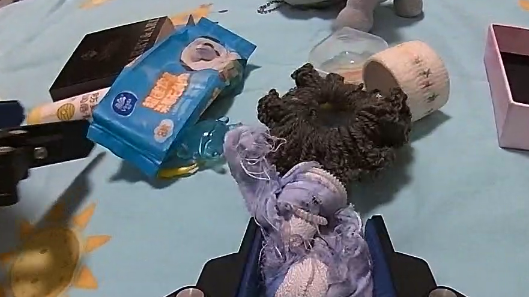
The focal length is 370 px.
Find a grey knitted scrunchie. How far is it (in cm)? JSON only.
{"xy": [337, 120], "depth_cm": 14.0}
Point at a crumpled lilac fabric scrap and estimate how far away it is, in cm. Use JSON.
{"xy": [313, 261], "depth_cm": 9.9}
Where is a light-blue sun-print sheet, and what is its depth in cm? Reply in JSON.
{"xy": [523, 255], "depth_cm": 10.5}
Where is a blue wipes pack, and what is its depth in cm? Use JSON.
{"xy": [169, 99], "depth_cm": 16.0}
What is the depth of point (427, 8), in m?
0.246
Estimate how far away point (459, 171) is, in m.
0.138
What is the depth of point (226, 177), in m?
0.150
